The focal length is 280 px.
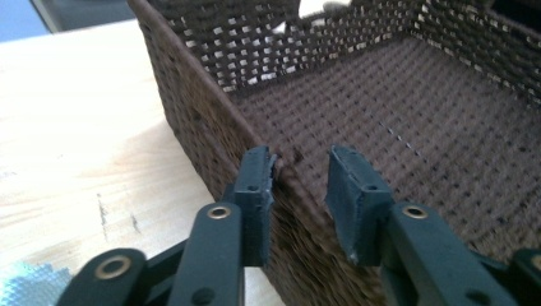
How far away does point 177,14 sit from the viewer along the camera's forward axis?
22.0 cm

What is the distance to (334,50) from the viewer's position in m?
0.322

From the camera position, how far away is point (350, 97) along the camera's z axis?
0.298 metres

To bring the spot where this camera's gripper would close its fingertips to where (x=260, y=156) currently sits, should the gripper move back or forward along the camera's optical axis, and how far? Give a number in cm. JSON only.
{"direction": "back", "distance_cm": 2.1}

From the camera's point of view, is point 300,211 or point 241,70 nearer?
point 300,211

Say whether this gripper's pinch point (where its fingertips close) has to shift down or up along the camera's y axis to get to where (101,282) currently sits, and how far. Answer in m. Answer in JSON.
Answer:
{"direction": "down", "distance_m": 0.017}

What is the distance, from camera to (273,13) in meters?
0.261

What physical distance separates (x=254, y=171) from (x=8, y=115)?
30.9 centimetres

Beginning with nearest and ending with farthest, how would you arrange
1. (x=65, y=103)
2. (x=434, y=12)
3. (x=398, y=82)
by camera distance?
(x=65, y=103)
(x=398, y=82)
(x=434, y=12)

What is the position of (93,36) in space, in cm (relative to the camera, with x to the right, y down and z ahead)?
(-22.8, -15.0, 35.3)

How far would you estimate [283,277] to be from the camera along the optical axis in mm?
163

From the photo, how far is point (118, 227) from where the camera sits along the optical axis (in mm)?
208

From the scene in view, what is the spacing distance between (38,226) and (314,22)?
0.299 m

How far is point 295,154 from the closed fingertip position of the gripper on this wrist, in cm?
13.2

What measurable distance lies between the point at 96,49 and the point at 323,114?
0.288 m

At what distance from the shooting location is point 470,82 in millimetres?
333

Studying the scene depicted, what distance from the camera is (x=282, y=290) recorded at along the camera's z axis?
17.9 centimetres

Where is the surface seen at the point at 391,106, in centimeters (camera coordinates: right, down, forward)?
(12.9, -5.0, 29.7)

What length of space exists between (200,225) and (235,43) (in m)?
0.227

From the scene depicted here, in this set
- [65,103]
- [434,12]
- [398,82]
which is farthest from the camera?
[434,12]

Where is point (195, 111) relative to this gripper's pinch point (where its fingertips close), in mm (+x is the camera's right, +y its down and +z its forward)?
(-57, -33, 60)

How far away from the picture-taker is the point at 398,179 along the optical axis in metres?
0.244

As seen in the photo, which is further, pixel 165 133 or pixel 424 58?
pixel 424 58

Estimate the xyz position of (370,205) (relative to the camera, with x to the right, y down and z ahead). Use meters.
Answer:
(0.027, 0.014, 0.074)

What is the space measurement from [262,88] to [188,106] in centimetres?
12.3

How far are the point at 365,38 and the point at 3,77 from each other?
0.409 m
